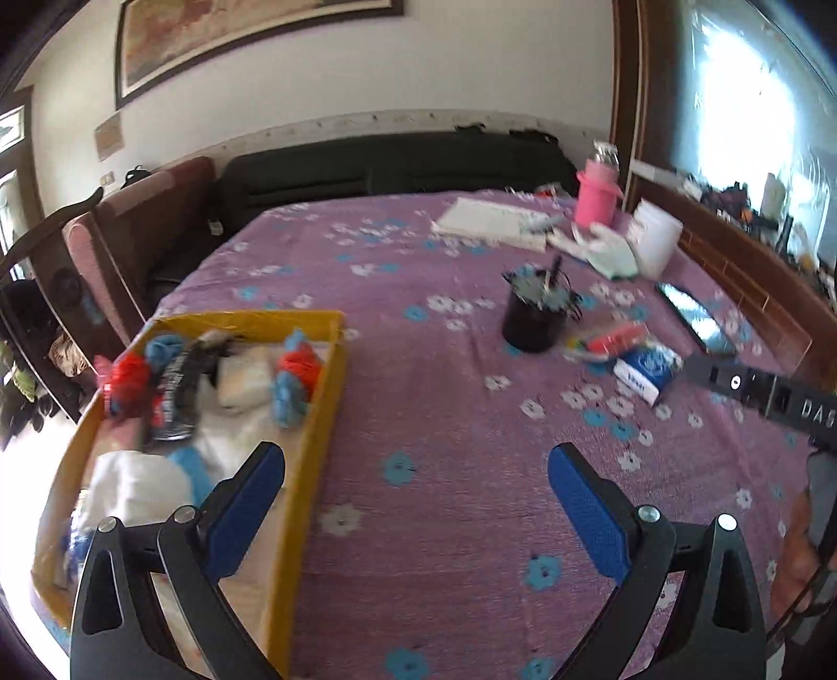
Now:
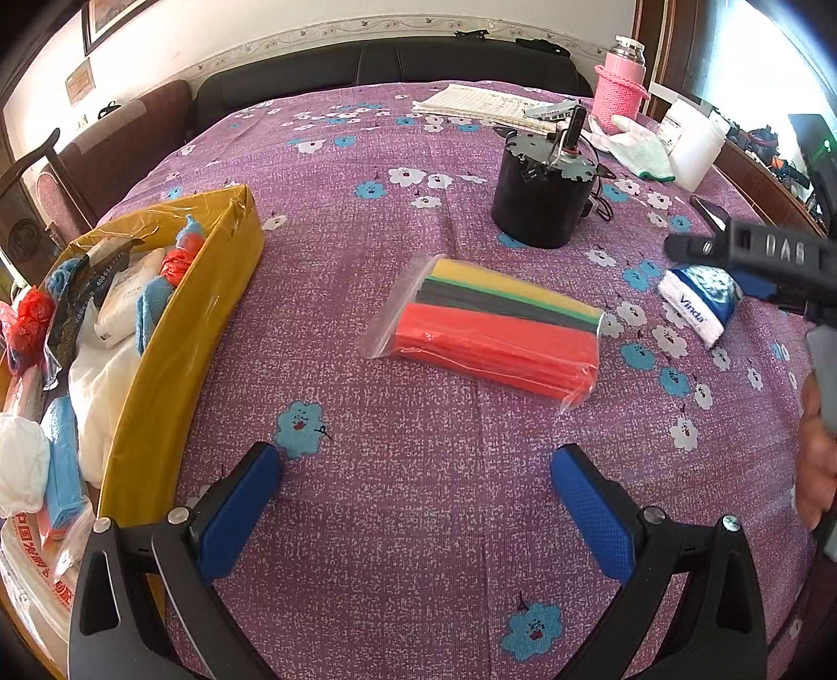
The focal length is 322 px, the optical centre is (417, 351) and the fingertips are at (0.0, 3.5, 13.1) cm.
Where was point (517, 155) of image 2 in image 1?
[520, 297]
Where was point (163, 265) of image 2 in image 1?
[283, 363]
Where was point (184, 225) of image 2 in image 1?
[289, 332]
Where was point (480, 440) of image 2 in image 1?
[503, 469]
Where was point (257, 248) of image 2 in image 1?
[348, 357]
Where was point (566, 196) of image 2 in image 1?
[550, 318]
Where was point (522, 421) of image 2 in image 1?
[524, 459]
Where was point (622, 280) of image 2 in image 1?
[587, 369]
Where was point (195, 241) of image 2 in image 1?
[309, 349]
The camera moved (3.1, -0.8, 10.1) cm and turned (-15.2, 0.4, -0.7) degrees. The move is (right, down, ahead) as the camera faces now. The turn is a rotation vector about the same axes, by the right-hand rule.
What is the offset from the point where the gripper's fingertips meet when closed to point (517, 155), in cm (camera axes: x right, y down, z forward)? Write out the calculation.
Match in image 1: (520, 297)
Lens distortion: too large to triangulate
Depth by eye ~ 14.6 cm
Right of the camera ~ 5.4 cm
Down from the camera ~ -10.7 cm
From the fingertips = (right, down, depth) - fingertips = (5.4, -10.7, 14.6) - (0.0, 3.5, 13.1) = (5.4, -14.2, 1.5) cm
Would the fingertips close on that exact spot? no
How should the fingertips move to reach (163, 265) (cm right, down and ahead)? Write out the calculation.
Match in image 1: (283, 363)
Lens distortion: too large to triangulate
Depth by eye ~ 12.6 cm
Right of the camera ~ -13.4 cm
Down from the camera ~ -4.5 cm
From the fingertips = (right, down, depth) - fingertips = (-13.4, -4.5, 12.6) - (0.0, 3.5, 13.1) = (-13.4, -8.0, -0.5) cm
Would the fingertips close on that exact spot? no
